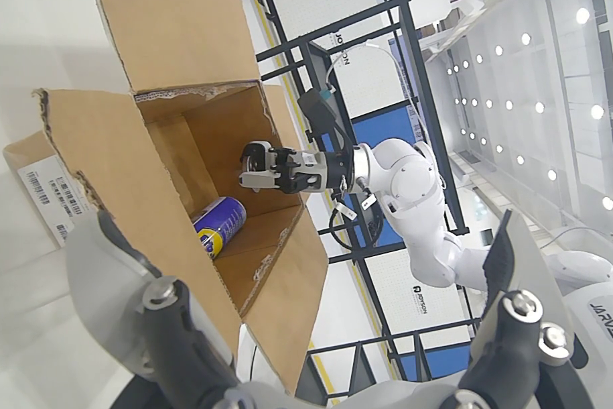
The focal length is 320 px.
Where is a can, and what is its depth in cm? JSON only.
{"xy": [223, 217], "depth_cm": 49.5}
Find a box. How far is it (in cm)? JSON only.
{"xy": [258, 279], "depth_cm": 38.9}
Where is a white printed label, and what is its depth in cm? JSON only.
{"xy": [59, 198], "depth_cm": 29.2}
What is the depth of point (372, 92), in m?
3.128
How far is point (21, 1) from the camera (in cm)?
32.3
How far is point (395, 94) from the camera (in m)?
3.119
